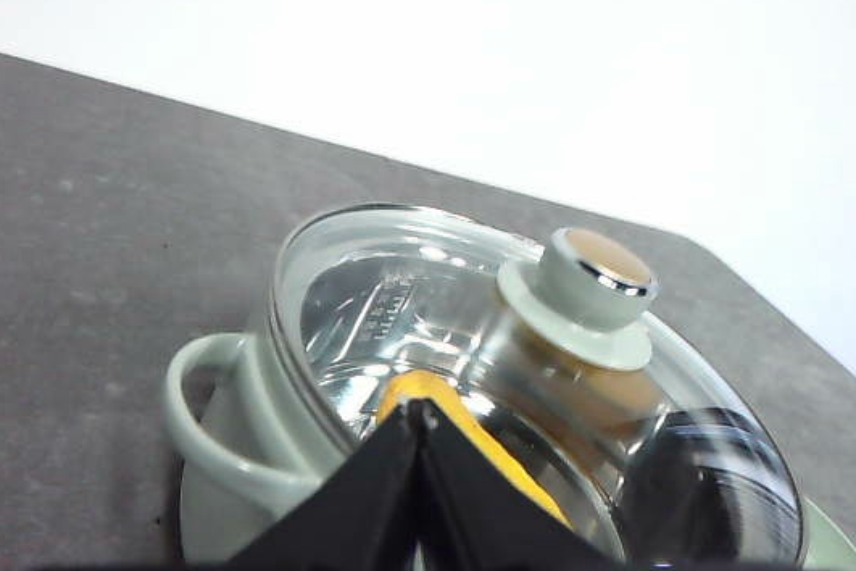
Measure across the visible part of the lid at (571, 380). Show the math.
Physical size ≈ 23.7 cm
Endpoints: (277, 266), (785, 464)
Apparent size = √((785 − 277)² + (464 − 266)²) = 545 px
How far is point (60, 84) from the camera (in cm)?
67.2
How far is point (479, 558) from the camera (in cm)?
7.8
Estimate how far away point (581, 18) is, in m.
0.90
